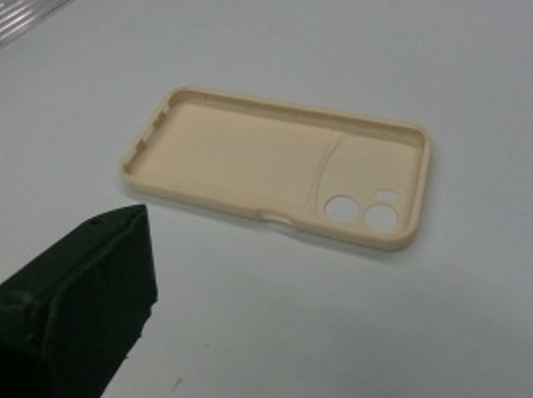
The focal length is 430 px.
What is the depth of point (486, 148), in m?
0.247
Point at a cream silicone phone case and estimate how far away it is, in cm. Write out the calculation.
Position in the image: (318, 170)
Endpoints: (135, 141), (422, 191)
Size in the image = sqrt((422 - 135)^2 + (191 - 141)^2) = 291 px
Real size: about 16.9 cm
Distance from the camera = focal length * real size / size in the image = 430 * 16.9 / 291 = 25.0 cm
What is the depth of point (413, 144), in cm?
25.0
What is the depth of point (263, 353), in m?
0.186
